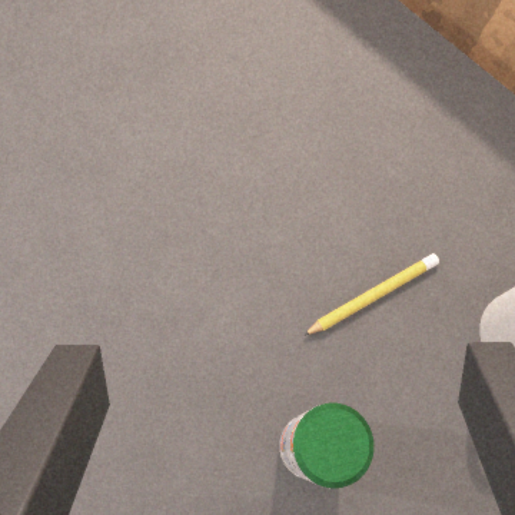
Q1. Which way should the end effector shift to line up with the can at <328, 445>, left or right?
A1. That's right.

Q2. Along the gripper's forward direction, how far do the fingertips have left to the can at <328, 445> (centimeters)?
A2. Approximately 18.4 cm.

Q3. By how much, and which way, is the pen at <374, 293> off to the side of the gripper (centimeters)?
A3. Roughly 8.3 cm to the right.

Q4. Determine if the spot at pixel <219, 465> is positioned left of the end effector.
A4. yes

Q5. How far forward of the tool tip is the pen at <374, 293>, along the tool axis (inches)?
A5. 14.5 in in the pointing direction.

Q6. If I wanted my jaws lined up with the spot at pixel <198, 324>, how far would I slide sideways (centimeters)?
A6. 7.5 cm to the left, approximately.

